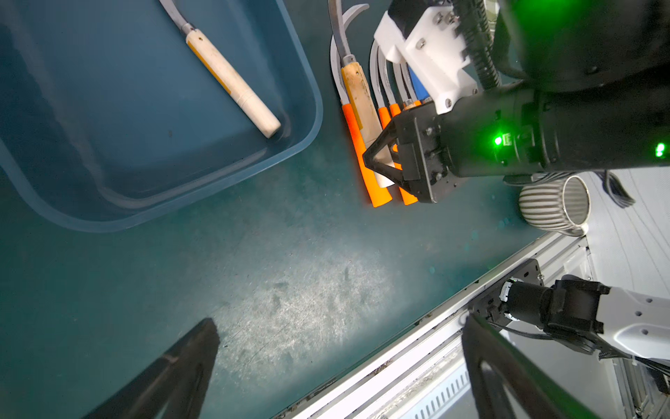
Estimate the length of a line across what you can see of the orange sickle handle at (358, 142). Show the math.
True span ≈ 14.3 cm
Opposite edges: (343, 105), (383, 204)
Span in pixels = √((383 - 343)² + (204 - 105)²) = 107 px
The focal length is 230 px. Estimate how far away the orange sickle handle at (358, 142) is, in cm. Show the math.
Distance from the camera = focal length · true span / span in pixels = 230 · 14.3 / 107 = 30.7 cm
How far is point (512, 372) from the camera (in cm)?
6.8
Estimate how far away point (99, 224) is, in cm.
17.9
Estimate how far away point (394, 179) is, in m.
0.23
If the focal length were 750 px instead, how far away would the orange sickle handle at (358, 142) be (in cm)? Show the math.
Distance from the camera = focal length · true span / span in pixels = 750 · 14.3 / 107 = 100.2 cm
